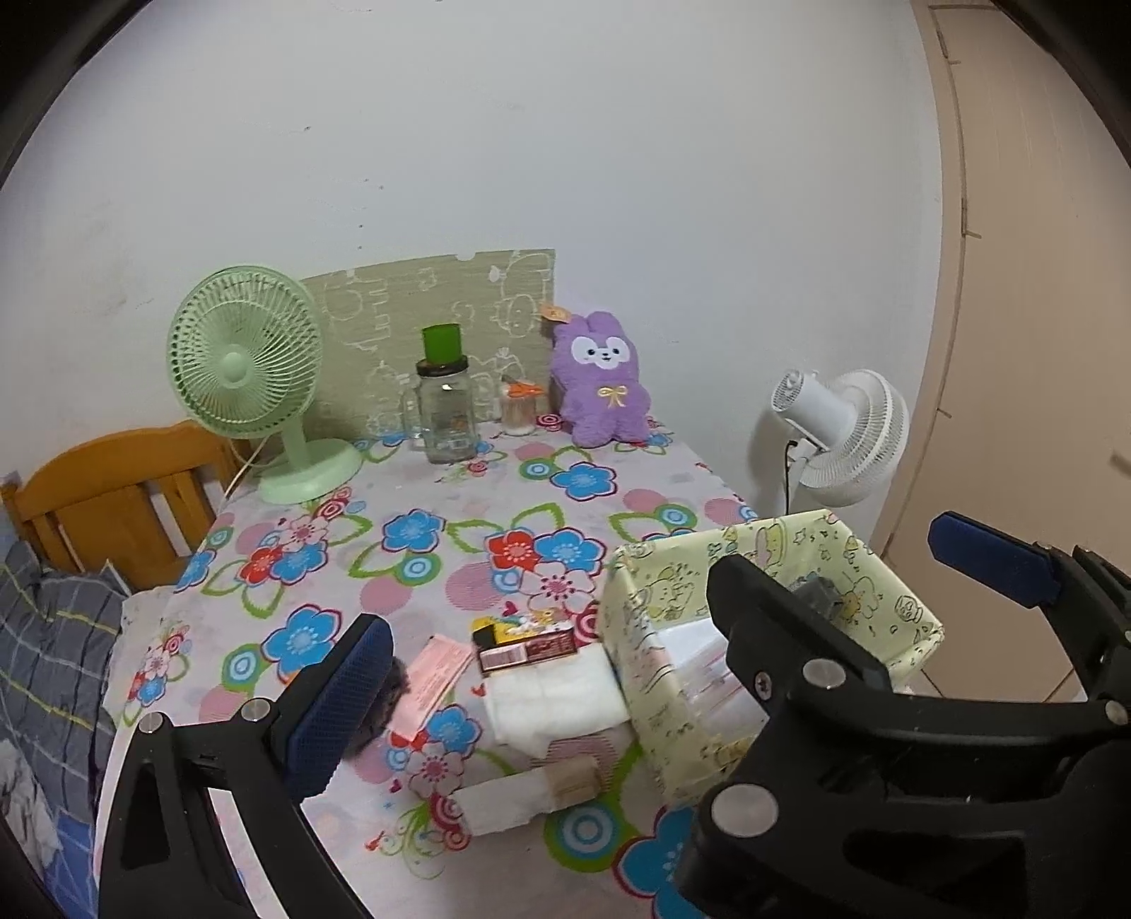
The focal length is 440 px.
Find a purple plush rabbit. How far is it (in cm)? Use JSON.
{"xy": [601, 389], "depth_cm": 60.8}
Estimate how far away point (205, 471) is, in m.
0.591
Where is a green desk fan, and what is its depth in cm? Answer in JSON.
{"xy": [248, 361], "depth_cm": 36.3}
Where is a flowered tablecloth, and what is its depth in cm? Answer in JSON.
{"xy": [425, 538], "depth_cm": 44.9}
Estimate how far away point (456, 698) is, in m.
0.286
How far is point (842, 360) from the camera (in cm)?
85.7
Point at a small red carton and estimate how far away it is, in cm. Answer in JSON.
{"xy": [531, 647], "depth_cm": 28.9}
